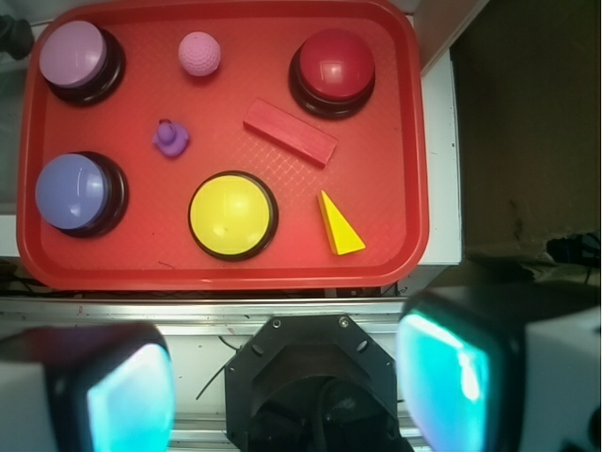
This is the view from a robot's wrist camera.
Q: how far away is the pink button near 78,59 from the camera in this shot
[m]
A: 0.277 meters
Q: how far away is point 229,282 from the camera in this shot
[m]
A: 0.291 meters
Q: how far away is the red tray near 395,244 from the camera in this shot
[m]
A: 0.308 meters
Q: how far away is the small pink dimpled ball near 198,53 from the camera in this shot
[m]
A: 0.278 meters
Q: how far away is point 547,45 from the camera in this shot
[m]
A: 0.234 meters
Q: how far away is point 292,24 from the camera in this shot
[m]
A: 0.319 meters
